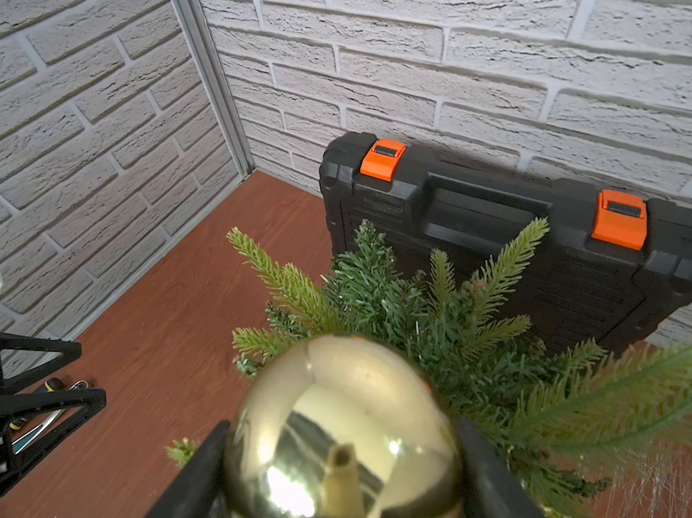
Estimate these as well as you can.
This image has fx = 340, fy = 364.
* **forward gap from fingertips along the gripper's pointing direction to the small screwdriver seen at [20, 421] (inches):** 4.6
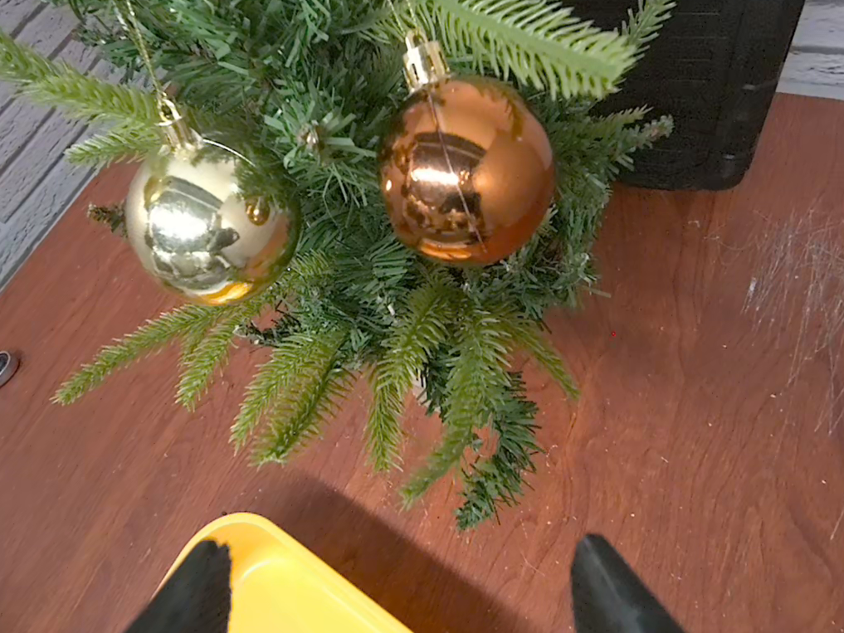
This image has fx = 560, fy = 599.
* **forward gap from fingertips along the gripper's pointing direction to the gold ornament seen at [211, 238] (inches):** 3.9
